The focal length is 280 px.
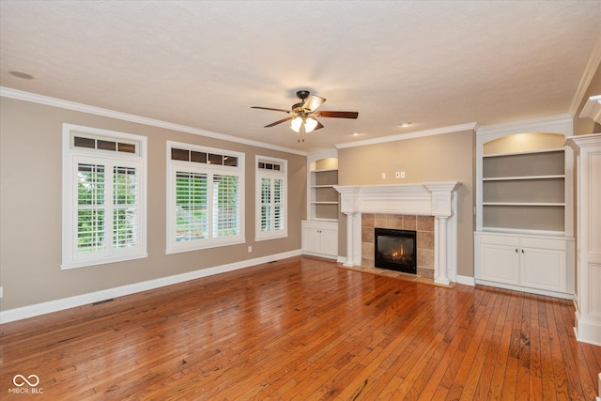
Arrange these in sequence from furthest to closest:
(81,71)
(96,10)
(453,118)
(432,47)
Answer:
(453,118) → (81,71) → (432,47) → (96,10)

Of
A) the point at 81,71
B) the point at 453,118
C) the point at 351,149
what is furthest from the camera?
the point at 351,149

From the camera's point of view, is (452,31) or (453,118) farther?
(453,118)

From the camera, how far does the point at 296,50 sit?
2.44 meters

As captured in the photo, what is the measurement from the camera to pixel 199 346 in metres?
2.83

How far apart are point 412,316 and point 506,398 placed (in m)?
1.44

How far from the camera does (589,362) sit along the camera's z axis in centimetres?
251

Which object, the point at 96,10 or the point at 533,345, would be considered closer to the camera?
the point at 96,10

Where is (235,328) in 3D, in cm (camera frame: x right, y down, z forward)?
(-75, 146, 321)

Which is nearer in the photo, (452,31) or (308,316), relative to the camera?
(452,31)

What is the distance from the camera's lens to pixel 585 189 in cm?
281

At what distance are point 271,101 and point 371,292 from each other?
321cm

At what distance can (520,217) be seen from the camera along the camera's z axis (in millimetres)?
4805

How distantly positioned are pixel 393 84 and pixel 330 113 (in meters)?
0.80

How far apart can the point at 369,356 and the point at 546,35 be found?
309 cm

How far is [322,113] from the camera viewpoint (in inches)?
127

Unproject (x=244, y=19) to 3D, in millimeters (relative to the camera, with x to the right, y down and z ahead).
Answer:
(-404, -1309, 2025)

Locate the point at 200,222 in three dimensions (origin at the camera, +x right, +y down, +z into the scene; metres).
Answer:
(-1.87, 0.40, 5.25)

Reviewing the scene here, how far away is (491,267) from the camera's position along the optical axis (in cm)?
465

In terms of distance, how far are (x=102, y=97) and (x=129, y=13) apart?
6.72 feet

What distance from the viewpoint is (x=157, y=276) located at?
467cm

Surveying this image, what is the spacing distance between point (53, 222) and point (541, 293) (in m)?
7.01

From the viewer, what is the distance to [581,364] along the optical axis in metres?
2.48
